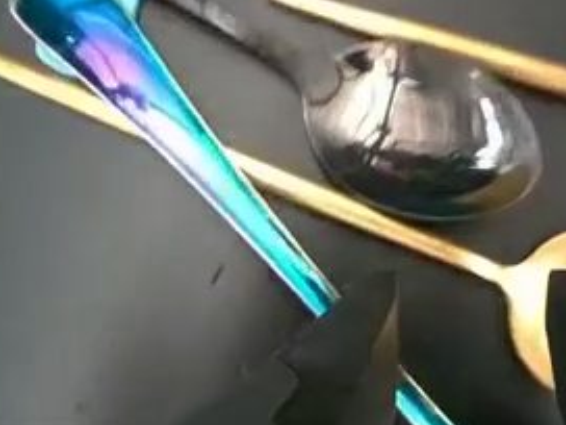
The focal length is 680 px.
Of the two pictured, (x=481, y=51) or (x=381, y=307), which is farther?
(x=481, y=51)

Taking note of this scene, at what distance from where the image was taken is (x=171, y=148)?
0.150m

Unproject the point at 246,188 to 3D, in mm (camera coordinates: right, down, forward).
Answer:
(-7, -5, 150)

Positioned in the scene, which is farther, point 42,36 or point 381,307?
point 42,36

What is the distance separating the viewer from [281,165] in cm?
15.5

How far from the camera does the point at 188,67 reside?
0.158m

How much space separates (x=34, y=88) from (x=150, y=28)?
1.11 inches

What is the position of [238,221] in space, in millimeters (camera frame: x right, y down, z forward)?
(-9, 2, 148)

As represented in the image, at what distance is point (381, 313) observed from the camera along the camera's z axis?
8.6 cm

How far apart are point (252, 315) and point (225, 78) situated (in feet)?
0.177

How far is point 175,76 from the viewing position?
15.8cm

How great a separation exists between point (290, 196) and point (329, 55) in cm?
3.5

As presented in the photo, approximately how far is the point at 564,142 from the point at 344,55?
5.7cm

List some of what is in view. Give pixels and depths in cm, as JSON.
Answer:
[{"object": "teal-blue spoon handle", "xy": [186, 155], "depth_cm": 14.9}]

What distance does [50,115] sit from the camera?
0.159 meters

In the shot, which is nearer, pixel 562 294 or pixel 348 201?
pixel 562 294

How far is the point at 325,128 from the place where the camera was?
5.70 inches

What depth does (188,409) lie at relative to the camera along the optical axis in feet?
0.497
